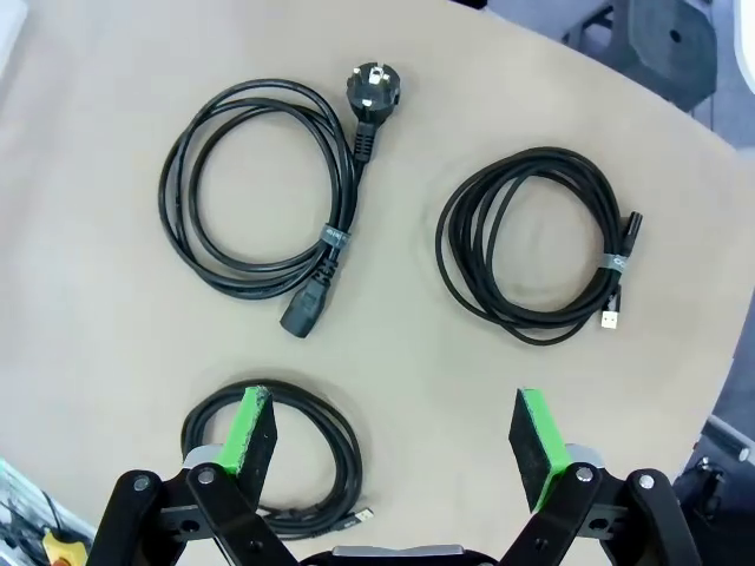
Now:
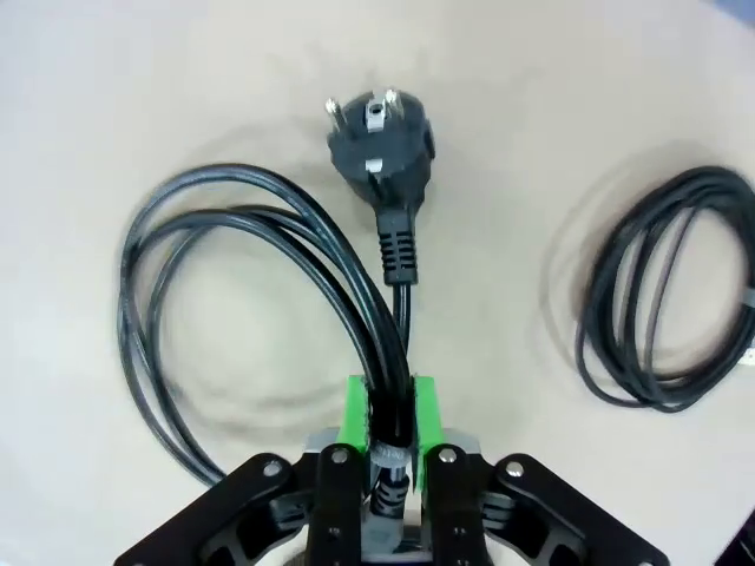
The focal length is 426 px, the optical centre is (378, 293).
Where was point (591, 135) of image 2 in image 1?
[472, 120]
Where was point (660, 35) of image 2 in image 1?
[535, 70]
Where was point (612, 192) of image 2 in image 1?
[482, 157]
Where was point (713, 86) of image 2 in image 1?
[575, 106]
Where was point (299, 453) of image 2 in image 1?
hidden
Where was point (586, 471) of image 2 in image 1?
[454, 384]
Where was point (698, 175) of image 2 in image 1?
[546, 152]
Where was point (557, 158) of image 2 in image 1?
[446, 130]
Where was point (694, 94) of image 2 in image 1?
[557, 108]
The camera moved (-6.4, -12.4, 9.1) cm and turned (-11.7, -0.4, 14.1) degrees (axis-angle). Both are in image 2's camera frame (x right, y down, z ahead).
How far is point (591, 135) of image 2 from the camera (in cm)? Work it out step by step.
In image 1: (472, 120)
Lens distortion: too large to triangulate
Estimated depth: about 16.4 cm
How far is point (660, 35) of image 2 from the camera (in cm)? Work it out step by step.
In image 1: (535, 70)
Lens distortion: too large to triangulate
Estimated depth: about 14.4 cm
